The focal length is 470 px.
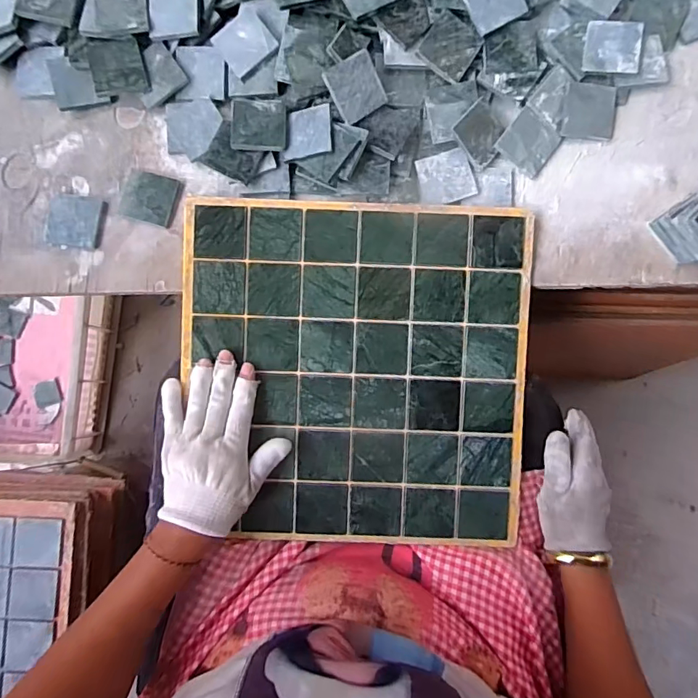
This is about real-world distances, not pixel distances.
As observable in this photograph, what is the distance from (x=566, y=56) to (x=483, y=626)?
537 mm

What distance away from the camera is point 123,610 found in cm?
37.5

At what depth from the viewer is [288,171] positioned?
452mm

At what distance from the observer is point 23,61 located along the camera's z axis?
461 millimetres

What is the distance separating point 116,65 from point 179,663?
552 millimetres

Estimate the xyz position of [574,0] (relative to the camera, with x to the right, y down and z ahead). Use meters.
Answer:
(0.215, -0.333, 0.447)

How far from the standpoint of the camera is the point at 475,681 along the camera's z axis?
377 mm

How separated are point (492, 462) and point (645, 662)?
0.732 m

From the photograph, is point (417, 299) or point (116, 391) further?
point (116, 391)

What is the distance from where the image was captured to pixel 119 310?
0.940 m

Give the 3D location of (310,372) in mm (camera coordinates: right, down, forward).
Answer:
(-37, 23, 450)

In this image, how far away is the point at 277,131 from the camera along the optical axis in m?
0.440

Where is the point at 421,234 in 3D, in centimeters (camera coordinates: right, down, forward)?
(6.8, -10.8, 43.9)

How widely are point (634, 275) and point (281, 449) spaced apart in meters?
0.372

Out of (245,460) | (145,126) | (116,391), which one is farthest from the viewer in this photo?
(116,391)

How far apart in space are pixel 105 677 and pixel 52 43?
57.1cm

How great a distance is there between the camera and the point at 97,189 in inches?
18.30

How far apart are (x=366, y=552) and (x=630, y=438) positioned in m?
0.669

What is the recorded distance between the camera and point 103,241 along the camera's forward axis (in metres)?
0.464

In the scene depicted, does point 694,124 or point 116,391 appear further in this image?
point 116,391

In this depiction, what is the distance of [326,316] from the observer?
0.448 metres

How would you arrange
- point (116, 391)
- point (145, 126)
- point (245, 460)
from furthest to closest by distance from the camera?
point (116, 391), point (145, 126), point (245, 460)

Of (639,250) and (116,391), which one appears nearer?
(639,250)
